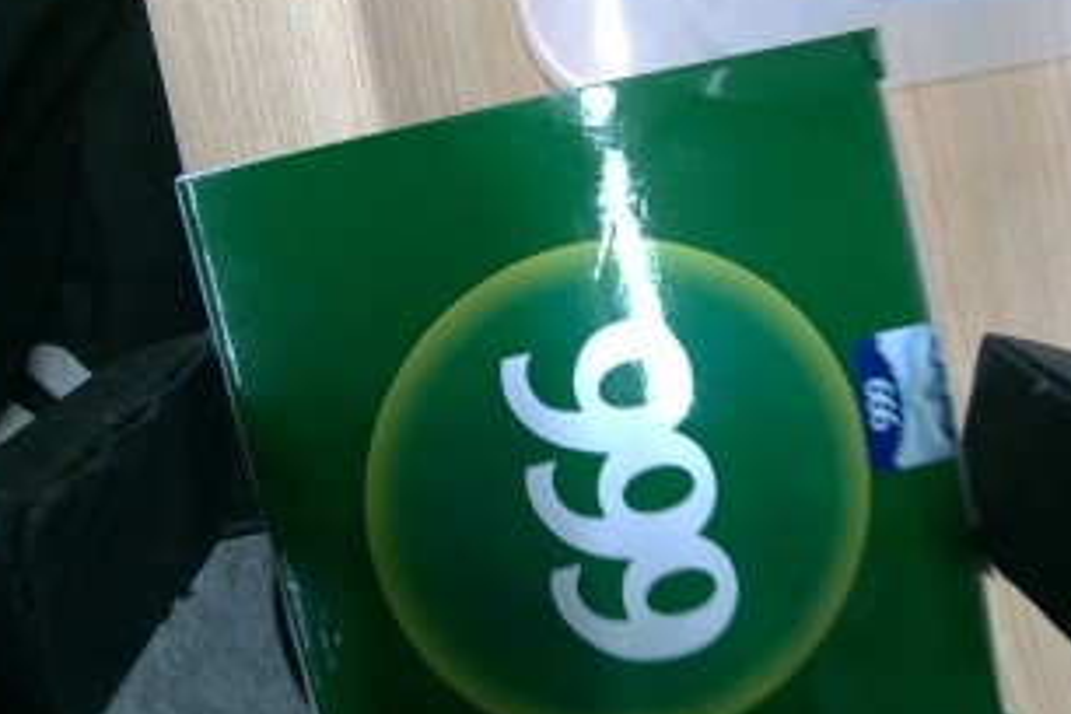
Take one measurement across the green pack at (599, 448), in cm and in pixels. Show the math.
Real size: about 7.4 cm
Edge pixels: (271, 518), (938, 377)
Apparent size = sqrt((938 - 271)^2 + (518 - 377)^2) = 682 px
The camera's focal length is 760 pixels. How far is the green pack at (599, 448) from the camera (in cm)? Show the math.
Depth = focal length * real size / apparent size = 760 * 7.4 / 682 = 8.2 cm
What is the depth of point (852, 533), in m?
0.082
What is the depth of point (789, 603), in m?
0.082
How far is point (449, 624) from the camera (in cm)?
8.1
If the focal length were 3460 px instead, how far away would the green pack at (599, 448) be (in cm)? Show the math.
Depth = focal length * real size / apparent size = 3460 * 7.4 / 682 = 37.5 cm
